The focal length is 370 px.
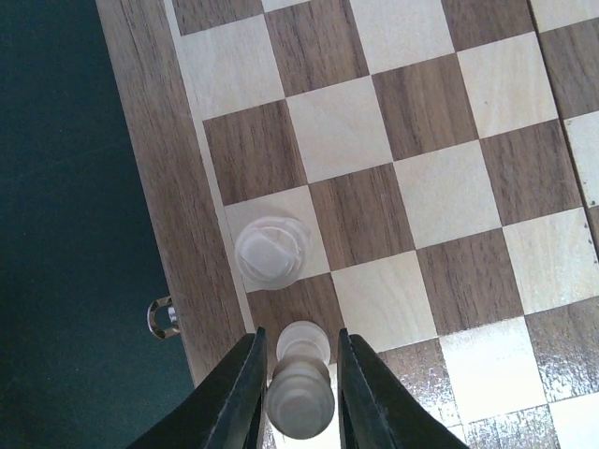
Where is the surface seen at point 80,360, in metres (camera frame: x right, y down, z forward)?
(-0.091, 0.055, 0.150)

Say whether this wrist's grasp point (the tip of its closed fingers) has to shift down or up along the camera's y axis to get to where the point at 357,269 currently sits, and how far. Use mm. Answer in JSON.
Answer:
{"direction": "up", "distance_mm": 19}

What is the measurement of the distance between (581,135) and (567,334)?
6.7cm

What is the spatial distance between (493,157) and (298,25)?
80 mm

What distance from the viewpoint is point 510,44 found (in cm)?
12.3

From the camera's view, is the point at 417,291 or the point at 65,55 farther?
the point at 65,55

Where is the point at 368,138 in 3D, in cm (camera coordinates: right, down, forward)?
(2.3, -3.0, 12.4)

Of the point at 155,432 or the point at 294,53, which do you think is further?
the point at 294,53

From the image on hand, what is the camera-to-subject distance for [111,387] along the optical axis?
0.150 metres

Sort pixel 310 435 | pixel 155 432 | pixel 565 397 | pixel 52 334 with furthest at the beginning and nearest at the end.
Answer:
pixel 52 334, pixel 565 397, pixel 310 435, pixel 155 432

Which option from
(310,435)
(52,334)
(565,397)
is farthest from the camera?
(52,334)

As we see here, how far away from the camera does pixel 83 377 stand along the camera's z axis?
0.493ft

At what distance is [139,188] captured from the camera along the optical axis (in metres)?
0.151

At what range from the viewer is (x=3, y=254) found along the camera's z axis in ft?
0.498

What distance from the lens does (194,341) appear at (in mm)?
125

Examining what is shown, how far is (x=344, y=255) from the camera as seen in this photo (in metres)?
0.124

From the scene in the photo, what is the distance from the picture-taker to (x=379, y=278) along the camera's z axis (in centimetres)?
12.4

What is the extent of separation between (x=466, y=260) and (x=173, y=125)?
0.360ft

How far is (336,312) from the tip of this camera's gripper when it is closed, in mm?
31

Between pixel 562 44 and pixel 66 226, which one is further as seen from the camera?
pixel 66 226

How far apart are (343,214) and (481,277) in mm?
51

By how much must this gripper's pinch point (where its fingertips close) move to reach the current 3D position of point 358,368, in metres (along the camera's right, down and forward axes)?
(0.011, -0.006, -0.025)

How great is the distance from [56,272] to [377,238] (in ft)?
0.431

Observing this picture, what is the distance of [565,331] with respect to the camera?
0.121m

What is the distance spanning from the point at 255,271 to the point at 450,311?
0.265 ft

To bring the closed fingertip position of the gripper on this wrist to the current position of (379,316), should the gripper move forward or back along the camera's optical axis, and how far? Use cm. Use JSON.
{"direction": "forward", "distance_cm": 2.8}

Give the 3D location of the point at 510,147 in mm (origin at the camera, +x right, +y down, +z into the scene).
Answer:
(71, -27, 122)
